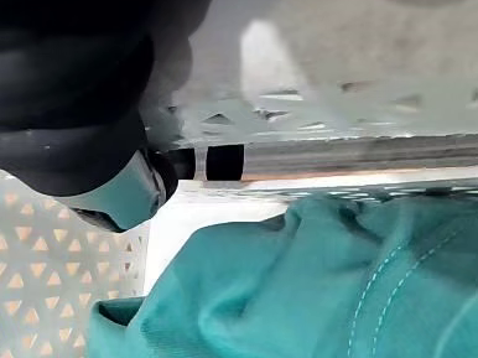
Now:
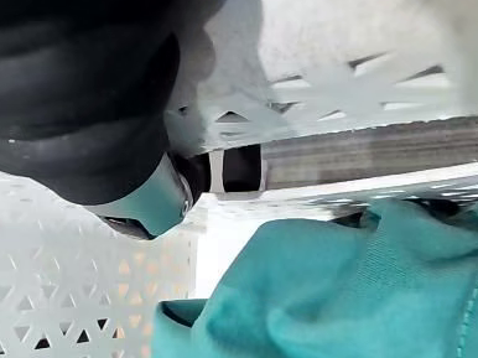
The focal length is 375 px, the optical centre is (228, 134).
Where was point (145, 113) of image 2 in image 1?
on the gripper
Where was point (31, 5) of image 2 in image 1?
on the gripper
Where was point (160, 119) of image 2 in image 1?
on the gripper
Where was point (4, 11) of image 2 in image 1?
on the gripper
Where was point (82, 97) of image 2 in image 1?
on the gripper
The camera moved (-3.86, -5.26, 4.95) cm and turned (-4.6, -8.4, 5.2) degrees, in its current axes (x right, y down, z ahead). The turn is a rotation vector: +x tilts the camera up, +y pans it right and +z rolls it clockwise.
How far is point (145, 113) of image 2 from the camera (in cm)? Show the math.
Match in image 1: it moves with the camera, so can't triangulate
Depth by eye ≈ 7.1 cm
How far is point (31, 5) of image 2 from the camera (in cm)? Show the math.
Match in image 1: it moves with the camera, so can't triangulate
Depth by eye ≈ 4.9 cm
